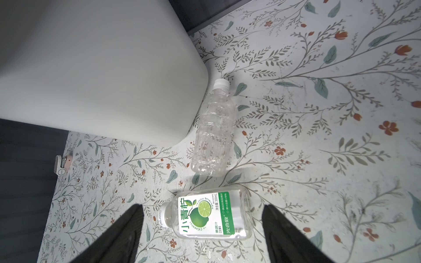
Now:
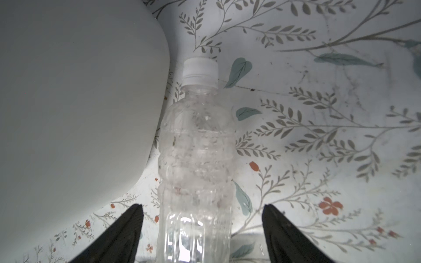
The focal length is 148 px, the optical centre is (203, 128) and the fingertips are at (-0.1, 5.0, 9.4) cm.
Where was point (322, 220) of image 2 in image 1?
[275, 158]
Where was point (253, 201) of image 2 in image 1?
[242, 150]
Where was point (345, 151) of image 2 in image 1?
[286, 123]
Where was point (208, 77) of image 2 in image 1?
[224, 86]
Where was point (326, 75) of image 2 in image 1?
[279, 90]
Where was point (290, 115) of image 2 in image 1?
[263, 108]
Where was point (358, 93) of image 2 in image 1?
[293, 98]
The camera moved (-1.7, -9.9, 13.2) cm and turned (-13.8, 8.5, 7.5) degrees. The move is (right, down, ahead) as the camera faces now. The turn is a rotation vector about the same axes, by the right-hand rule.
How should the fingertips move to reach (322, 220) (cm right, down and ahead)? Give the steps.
Same point in image 1: (275, 158)
Lens distortion: small
Without the rotation = (275, 158) rotated by (13.8, -8.5, -7.5) degrees = (250, 114)
Parallax in y = 114 − 220 = -106 px
Pixels from centre = 114 − 128 = -14 px
Depth = (focal length × move down − pixels from centre × move ahead) / parallax = (148 × (-9.9) − (-14) × 13.2) / (-106) = (-1465.2 − (-184.8)) / (-106) = -1280.4 / (-106) = 12.1 cm
Right of the camera ≈ 9.8 cm
Down from the camera ≈ 7.1 cm
From the fingertips = (right, down, depth) − fingertips = (9.8, 7.1, 12.1) − (-0.1, 5.0, 9.4) = (9.9, 2.1, 2.7) cm
Between the fingers? no
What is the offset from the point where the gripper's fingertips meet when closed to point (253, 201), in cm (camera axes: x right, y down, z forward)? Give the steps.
Same point in image 1: (242, 150)
Lens distortion: small
Without the rotation = (242, 150) rotated by (13.8, -8.5, -7.5) degrees = (219, 110)
Parallax in y = 110 − 201 = -91 px
Pixels from centre = 110 − 128 = -18 px
Depth = (focal length × move down − pixels from centre × move ahead) / parallax = (148 × (-9.9) − (-18) × 13.2) / (-91) = (-1465.2 − (-237.6)) / (-91) = -1227.6 / (-91) = 13.5 cm
Right of the camera ≈ 4.6 cm
Down from the camera ≈ 6.2 cm
From the fingertips = (right, down, depth) − fingertips = (4.6, 6.2, 13.5) − (-0.1, 5.0, 9.4) = (4.7, 1.2, 4.1) cm
Between the fingers? no
